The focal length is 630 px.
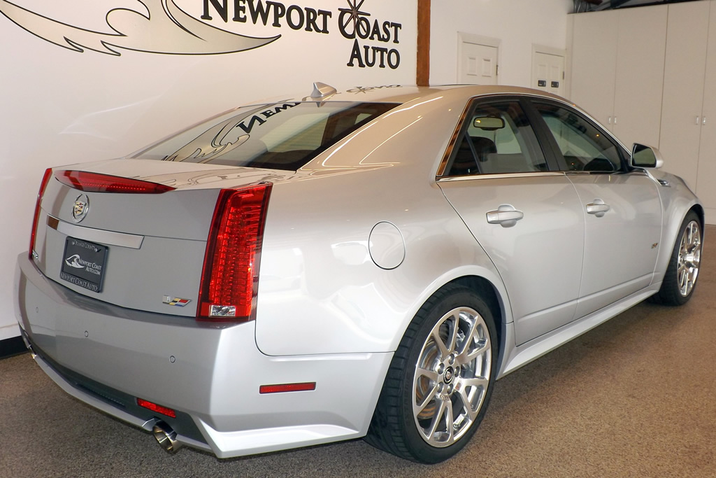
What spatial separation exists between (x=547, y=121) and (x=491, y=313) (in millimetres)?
928

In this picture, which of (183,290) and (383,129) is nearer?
(183,290)

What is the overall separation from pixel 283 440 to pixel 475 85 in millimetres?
1511

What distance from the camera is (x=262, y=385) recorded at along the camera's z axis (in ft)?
4.94

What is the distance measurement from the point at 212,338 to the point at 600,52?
782 cm

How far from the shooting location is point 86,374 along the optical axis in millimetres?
1665

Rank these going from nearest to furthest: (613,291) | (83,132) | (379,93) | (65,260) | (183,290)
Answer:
1. (183,290)
2. (65,260)
3. (379,93)
4. (613,291)
5. (83,132)

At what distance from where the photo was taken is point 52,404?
2.48 metres

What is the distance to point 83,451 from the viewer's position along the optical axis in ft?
6.90

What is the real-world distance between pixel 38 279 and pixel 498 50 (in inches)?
243

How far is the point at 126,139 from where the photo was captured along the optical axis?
3.53m

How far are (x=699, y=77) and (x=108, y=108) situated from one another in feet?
21.8

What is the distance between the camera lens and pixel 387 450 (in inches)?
73.8

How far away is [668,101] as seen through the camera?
7527mm

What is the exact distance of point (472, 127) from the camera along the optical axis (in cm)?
217

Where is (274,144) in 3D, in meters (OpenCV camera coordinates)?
(-0.27, -0.30, 2.00)

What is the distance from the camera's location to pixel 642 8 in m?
7.52

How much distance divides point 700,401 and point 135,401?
206 cm

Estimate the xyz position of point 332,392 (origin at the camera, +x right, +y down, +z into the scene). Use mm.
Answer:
(-66, 393, 1614)

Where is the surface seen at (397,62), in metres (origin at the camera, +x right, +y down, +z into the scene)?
(0.33, -1.49, 5.33)

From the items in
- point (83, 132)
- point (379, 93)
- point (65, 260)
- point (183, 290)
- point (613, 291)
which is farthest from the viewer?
point (83, 132)

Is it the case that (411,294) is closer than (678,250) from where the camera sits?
Yes

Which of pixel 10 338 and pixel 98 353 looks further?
pixel 10 338
